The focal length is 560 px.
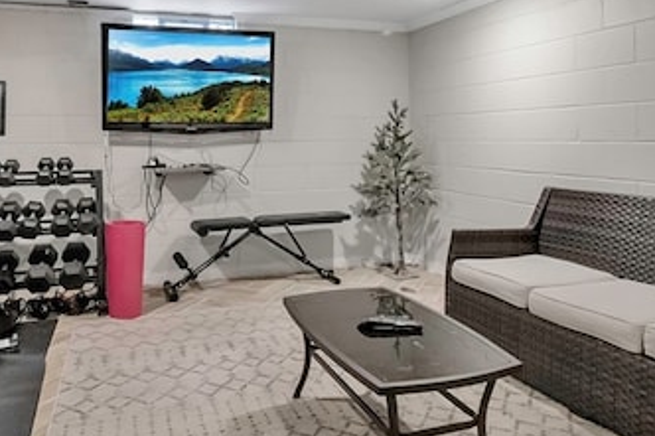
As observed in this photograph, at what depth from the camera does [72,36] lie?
4.38 metres

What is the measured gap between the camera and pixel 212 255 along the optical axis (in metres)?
4.94

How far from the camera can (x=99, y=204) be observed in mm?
4084

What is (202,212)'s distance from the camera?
4.91m

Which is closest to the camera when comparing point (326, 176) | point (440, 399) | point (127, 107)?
point (440, 399)

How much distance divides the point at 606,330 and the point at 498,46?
255 centimetres

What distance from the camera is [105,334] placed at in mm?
3629

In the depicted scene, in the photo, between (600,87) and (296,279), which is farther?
(296,279)

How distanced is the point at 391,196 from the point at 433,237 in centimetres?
54

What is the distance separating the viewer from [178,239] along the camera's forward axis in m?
4.83

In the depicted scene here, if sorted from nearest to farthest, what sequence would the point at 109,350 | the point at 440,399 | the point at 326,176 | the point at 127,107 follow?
the point at 440,399 → the point at 109,350 → the point at 127,107 → the point at 326,176

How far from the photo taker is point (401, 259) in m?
5.18

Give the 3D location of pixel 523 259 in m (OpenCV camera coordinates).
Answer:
(1.14, 0.22, 3.41)

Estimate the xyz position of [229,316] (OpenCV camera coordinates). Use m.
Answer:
(-0.70, 0.68, 4.04)

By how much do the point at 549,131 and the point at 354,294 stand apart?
1.99 m

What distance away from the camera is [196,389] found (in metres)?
2.88

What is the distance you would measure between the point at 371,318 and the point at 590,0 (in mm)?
2496

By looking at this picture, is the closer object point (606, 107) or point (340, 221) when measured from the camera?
point (606, 107)

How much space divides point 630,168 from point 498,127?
3.92 ft

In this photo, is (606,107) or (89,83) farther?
(89,83)

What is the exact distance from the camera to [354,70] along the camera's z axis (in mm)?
5336

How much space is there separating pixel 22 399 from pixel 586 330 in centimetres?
261

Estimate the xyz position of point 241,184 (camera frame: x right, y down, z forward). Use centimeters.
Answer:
(-79, -32, 506)
